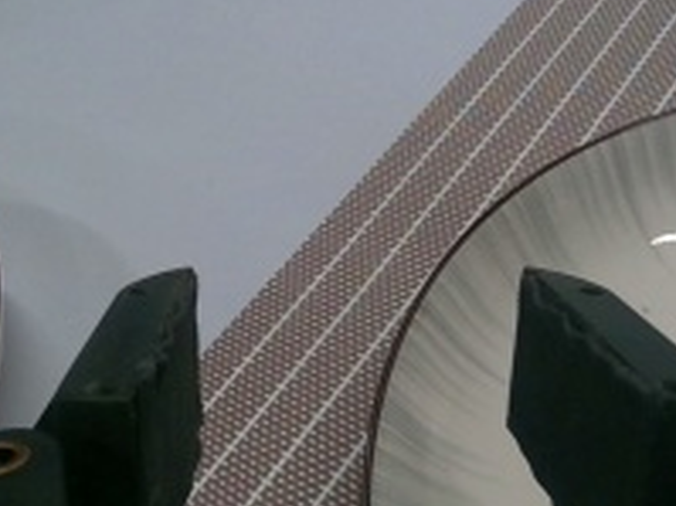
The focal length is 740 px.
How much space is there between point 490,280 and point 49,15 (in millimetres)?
280

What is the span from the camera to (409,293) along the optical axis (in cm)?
19.0

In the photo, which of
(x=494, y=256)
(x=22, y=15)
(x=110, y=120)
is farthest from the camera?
(x=22, y=15)

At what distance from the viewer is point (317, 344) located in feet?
0.608

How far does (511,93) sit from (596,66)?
0.028 meters

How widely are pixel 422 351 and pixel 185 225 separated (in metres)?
0.107

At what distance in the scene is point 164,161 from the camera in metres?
0.250

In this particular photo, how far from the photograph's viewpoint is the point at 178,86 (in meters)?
0.280

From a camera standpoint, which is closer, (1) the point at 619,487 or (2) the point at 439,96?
(1) the point at 619,487

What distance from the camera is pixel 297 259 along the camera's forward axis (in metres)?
0.206

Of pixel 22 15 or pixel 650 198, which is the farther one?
pixel 22 15

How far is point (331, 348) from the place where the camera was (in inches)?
7.21

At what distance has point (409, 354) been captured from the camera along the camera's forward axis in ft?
0.462

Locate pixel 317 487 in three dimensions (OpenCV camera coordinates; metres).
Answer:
(-0.005, 0.051, 0.159)

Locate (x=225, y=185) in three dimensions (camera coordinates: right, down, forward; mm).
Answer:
(-36, -22, 235)

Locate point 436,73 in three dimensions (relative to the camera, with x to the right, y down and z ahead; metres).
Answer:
(0.033, -0.060, 0.253)

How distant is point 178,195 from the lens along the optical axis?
0.236 metres

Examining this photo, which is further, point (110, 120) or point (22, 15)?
point (22, 15)

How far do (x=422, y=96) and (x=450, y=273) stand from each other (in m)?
0.109

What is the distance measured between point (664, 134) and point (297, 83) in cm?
13.4

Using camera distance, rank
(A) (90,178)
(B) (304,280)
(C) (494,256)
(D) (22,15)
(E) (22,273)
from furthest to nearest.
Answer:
(D) (22,15) > (A) (90,178) > (E) (22,273) > (B) (304,280) > (C) (494,256)

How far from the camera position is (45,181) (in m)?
0.256

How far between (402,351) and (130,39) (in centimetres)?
22.9
